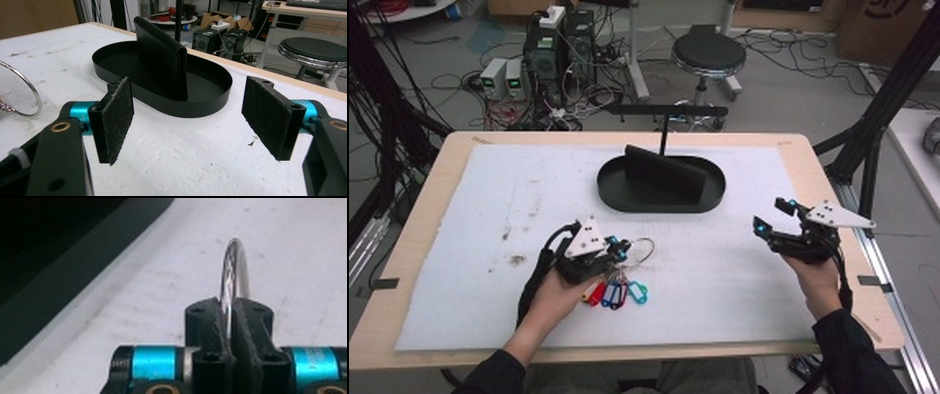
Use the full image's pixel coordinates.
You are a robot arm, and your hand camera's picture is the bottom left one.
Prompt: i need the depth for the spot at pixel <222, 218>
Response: roughly 28.6 centimeters

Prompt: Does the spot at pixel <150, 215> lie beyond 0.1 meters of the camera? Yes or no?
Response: yes

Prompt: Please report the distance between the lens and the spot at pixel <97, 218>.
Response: roughly 31.4 centimeters

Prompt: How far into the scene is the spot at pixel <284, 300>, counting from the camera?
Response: roughly 21.7 centimeters

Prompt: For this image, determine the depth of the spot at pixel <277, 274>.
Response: roughly 23.3 centimeters

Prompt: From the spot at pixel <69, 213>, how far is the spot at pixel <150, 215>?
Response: roughly 6.1 centimeters

